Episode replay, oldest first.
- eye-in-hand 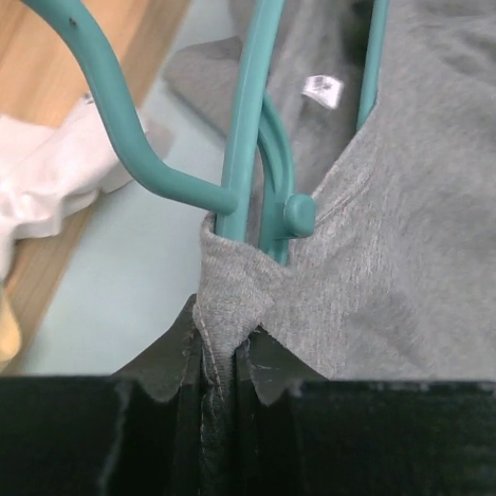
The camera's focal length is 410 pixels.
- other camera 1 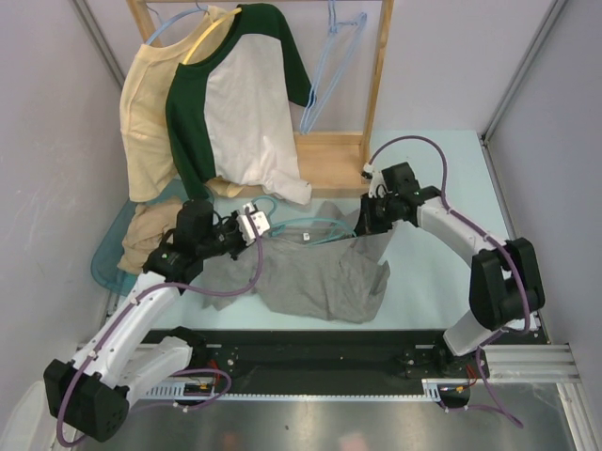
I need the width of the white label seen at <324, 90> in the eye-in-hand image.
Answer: 17 mm
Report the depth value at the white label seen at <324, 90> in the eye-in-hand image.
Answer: 188 mm
